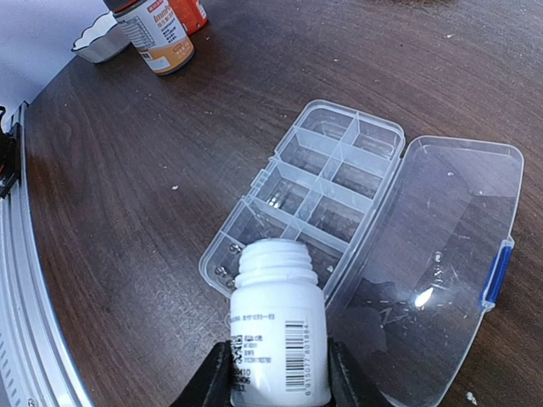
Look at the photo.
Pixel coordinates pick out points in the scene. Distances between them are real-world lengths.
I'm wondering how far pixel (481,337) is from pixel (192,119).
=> 0.248 m
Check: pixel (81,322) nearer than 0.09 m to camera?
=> nope
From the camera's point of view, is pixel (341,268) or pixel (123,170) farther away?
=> pixel (123,170)
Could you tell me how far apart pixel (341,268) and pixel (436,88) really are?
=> 0.150 m
